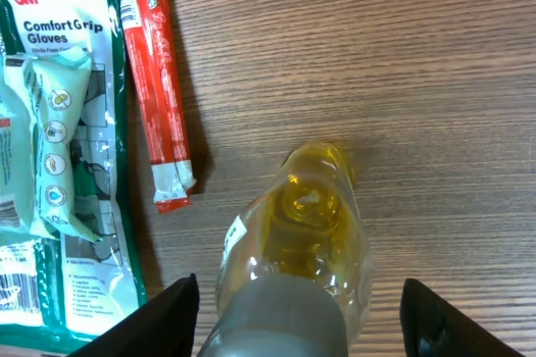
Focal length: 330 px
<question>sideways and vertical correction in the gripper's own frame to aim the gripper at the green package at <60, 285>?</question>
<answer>Left: 177 mm and down: 106 mm.</answer>
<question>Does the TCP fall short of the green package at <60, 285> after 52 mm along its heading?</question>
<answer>Yes.</answer>
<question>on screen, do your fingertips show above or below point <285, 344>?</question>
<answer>Above.</answer>
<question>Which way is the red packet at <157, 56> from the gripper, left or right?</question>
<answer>Left.</answer>
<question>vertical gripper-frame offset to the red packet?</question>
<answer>Up: 52 mm.</answer>
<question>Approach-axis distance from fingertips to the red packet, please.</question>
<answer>137 mm.</answer>
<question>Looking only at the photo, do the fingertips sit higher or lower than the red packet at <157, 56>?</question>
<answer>Lower.</answer>
